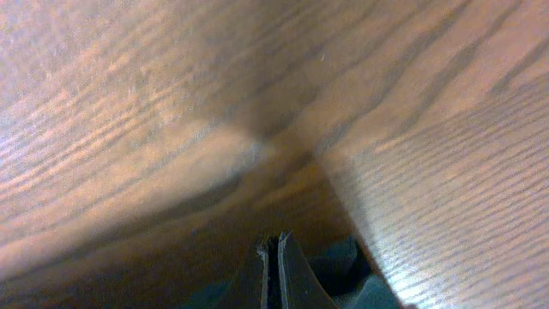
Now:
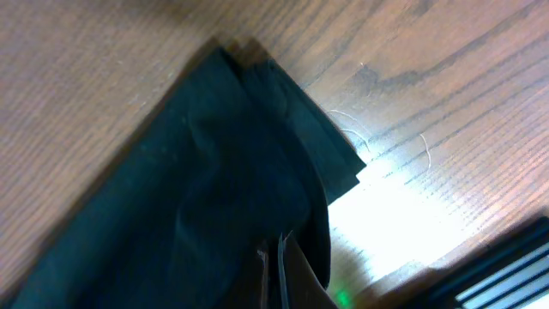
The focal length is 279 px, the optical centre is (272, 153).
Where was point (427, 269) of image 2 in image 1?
out of view
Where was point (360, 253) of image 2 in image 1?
out of view
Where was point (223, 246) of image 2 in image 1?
out of view
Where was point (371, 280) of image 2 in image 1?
out of view
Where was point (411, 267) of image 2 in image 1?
out of view
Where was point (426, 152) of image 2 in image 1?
out of view
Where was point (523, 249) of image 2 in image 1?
out of view
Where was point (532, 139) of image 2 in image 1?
out of view
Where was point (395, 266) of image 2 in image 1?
out of view
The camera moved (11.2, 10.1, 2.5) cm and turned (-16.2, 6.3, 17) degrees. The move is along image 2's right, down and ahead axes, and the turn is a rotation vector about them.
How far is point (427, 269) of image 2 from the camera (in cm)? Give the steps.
Same point in image 1: out of view, so can't triangulate
Depth ~ 25.0 cm
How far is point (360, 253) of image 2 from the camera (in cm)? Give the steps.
Same point in image 1: out of view, so can't triangulate
Depth ~ 23.8 cm
